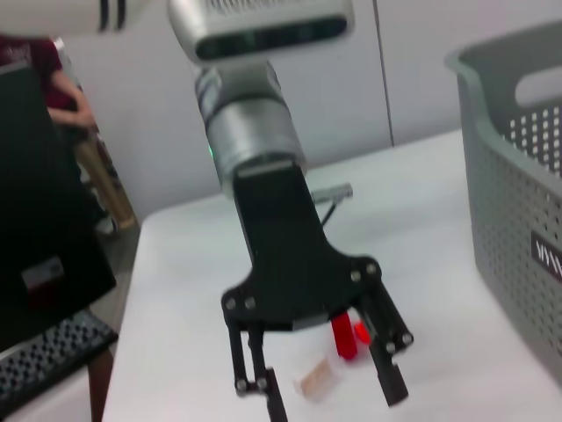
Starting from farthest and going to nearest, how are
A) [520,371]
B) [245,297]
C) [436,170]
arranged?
[436,170]
[520,371]
[245,297]

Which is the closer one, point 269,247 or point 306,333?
point 269,247

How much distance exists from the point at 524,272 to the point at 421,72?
45.8 centimetres

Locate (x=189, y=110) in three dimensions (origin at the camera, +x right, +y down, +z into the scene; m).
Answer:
(-0.133, -0.143, 0.730)

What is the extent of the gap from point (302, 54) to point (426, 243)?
1.064ft

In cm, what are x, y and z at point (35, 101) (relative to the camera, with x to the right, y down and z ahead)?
(-29.7, -13.4, 63.6)

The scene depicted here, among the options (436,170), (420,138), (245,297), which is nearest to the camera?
(245,297)

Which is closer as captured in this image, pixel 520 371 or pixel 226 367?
pixel 520 371

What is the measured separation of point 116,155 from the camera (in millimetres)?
752

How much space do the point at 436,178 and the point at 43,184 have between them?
48.6 centimetres

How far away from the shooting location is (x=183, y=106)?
72.6cm

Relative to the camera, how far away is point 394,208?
0.597 m

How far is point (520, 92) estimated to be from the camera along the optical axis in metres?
0.772

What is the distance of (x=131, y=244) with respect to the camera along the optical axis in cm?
242.7

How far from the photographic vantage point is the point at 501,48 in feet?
1.335

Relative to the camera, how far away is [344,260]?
286 mm

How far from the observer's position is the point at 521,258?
1.149 feet

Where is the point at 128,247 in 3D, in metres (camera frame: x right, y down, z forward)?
(-0.711, 0.148, 2.409)

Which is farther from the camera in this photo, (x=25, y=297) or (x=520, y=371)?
(x=25, y=297)

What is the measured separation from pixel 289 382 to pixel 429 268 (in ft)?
0.565

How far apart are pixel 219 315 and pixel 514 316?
0.846 ft

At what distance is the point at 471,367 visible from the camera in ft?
1.259

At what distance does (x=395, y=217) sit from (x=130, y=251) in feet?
6.464
